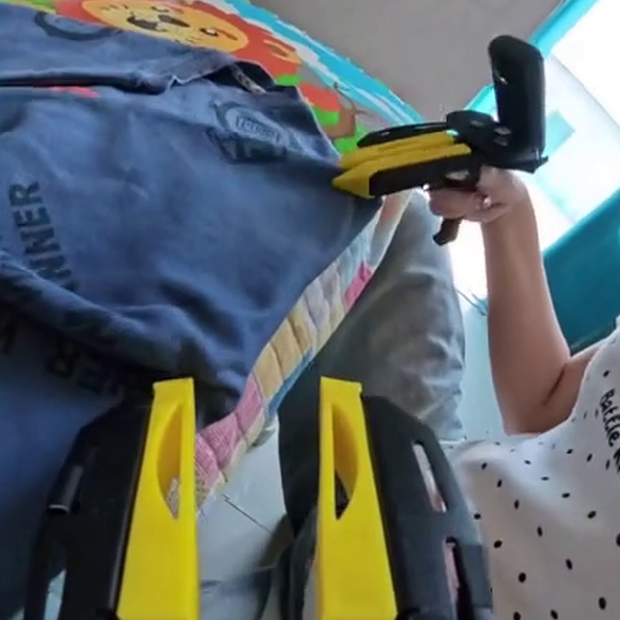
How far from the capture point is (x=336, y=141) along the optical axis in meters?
0.55

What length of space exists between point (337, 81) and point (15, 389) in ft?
2.67

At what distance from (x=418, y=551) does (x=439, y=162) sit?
30.7 centimetres

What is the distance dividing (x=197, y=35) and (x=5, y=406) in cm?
69.5

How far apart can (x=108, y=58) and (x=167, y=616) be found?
50.1 centimetres

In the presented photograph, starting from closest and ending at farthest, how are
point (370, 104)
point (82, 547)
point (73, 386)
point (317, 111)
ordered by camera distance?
1. point (82, 547)
2. point (73, 386)
3. point (317, 111)
4. point (370, 104)

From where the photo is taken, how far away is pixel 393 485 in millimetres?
82

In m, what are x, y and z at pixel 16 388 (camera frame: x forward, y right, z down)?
(0.156, -0.138, 0.032)

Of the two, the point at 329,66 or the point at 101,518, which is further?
the point at 329,66

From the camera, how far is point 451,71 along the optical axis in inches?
65.91

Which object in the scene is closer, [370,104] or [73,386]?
[73,386]

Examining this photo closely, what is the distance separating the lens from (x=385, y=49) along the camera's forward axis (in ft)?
5.72

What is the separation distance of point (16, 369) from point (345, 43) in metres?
2.14

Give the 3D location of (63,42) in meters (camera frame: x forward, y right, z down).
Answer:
(0.348, -0.259, -0.310)

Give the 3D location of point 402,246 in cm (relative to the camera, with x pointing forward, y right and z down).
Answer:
(60.6, 13.9, -9.8)

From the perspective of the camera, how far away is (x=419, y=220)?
621mm

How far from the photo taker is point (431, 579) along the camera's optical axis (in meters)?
0.06

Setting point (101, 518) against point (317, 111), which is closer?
point (101, 518)

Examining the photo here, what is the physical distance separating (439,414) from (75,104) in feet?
1.88

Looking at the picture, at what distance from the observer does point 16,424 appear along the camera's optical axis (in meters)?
0.14

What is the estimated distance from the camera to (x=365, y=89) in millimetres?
826

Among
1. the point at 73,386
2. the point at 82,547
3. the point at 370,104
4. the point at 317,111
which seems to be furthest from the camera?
the point at 370,104

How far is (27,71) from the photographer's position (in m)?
0.30
